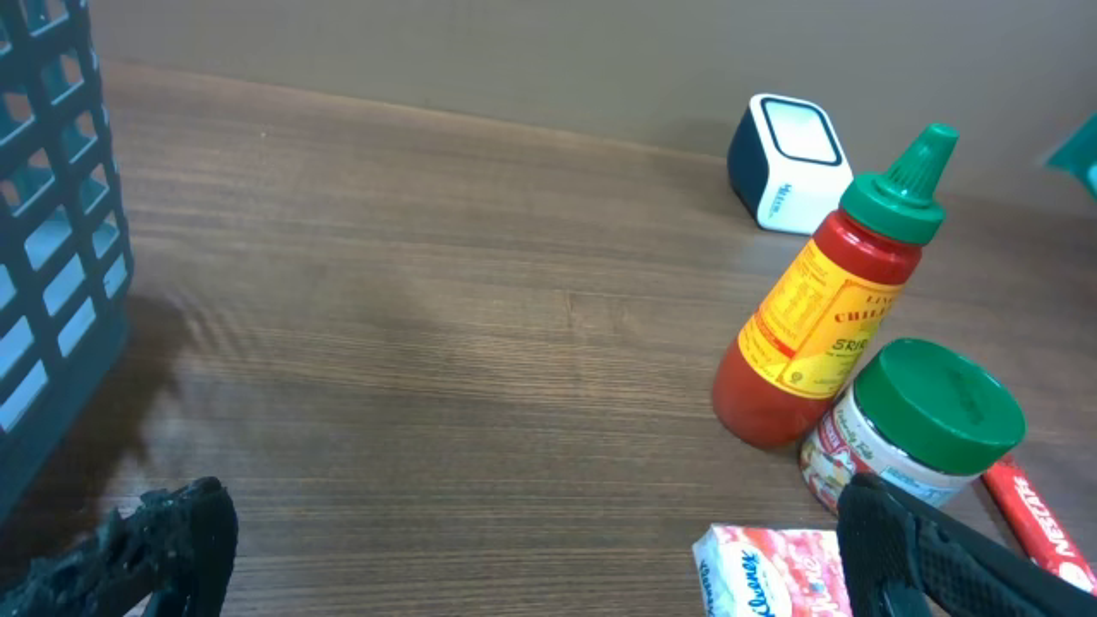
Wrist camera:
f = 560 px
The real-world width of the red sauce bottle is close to 4.7 cm.
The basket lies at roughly 21.4 cm from the camera.
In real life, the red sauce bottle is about 18.0 cm long.
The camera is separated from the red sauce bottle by 27.0 cm.
